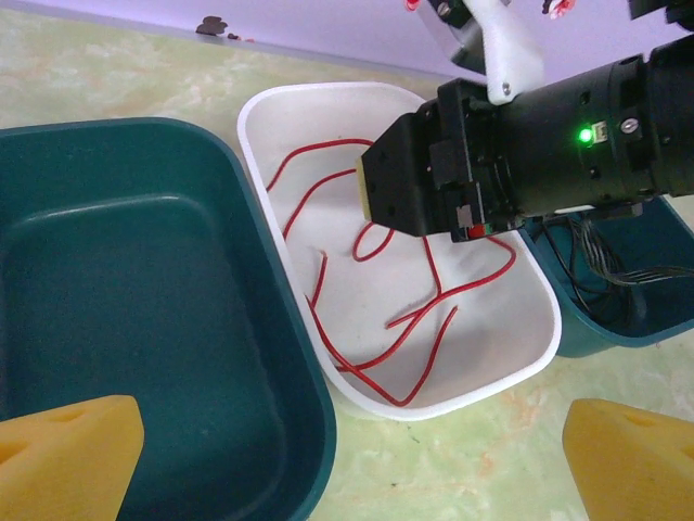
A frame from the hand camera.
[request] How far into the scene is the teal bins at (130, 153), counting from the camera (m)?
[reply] 0.269m
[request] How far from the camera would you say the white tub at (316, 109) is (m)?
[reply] 0.333m
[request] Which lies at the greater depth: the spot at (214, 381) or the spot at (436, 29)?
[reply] the spot at (214, 381)
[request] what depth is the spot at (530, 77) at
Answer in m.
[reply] 0.193m
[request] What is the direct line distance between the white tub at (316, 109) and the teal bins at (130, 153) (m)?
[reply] 0.140m
